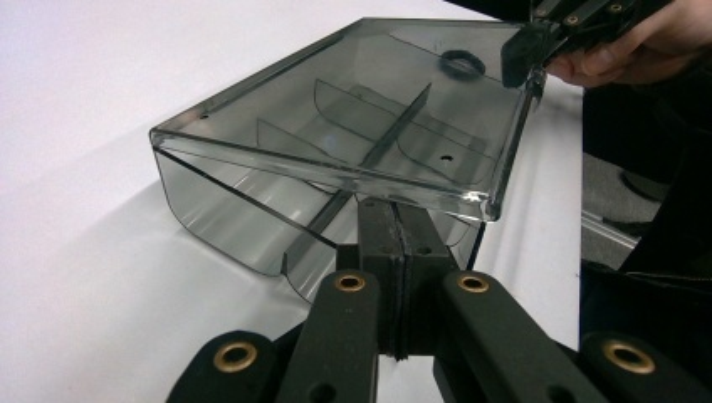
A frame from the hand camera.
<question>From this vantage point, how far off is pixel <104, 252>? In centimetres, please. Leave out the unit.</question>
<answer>15.3</answer>
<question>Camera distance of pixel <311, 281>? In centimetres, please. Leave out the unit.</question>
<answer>14.5</answer>
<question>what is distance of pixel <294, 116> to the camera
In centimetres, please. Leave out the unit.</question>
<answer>21.8</answer>
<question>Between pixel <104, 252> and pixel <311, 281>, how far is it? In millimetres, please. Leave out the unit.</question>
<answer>89</answer>
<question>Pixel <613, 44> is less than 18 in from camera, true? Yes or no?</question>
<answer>Yes</answer>
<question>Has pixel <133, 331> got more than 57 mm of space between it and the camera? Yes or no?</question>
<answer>Yes</answer>
